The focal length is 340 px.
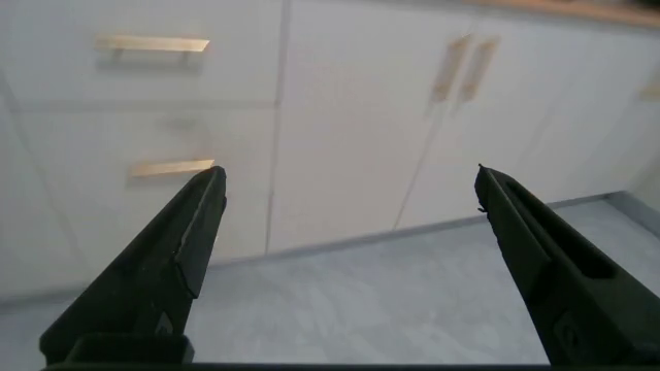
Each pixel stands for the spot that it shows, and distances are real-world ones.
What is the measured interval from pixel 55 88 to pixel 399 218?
886 millimetres

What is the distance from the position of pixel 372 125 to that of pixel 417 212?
0.424 metres

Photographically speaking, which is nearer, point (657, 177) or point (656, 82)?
point (656, 82)

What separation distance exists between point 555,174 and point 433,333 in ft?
2.541

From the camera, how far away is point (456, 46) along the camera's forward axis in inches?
27.66

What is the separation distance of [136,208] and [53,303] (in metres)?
0.420

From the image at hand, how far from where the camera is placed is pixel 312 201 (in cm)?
85.2

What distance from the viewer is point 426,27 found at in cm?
64.3

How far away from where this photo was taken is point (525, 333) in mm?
991

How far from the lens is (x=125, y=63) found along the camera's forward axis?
0.509m

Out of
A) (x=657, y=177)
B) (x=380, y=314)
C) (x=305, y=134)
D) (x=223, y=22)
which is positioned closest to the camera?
(x=223, y=22)

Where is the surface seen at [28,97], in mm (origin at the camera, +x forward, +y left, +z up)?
(492, 441, 132)

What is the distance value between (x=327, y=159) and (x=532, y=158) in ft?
2.473

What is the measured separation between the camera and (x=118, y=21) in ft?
1.546

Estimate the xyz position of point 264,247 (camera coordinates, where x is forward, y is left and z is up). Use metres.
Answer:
(0.887, 0.168, -0.162)

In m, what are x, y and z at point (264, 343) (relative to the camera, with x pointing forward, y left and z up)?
(0.825, 0.156, -0.386)

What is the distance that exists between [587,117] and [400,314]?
857 millimetres

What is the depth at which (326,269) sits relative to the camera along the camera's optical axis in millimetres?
1021

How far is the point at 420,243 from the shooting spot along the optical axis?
1171 mm

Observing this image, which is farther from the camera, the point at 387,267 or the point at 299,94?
the point at 387,267

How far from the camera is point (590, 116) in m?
1.065

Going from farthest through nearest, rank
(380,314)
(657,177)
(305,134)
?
1. (657,177)
2. (380,314)
3. (305,134)

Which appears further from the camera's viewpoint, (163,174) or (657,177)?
(657,177)
